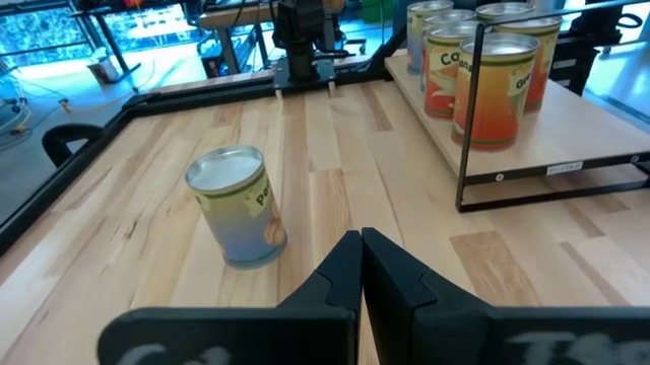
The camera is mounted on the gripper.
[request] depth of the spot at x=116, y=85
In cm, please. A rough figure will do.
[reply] 359 cm
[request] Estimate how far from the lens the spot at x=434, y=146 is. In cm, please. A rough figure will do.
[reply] 44 cm
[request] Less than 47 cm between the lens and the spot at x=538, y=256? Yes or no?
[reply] yes
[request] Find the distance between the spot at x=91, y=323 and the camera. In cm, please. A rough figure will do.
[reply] 28 cm
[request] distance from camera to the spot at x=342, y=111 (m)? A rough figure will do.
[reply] 0.57 m
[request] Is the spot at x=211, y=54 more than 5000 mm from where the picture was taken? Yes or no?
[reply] no
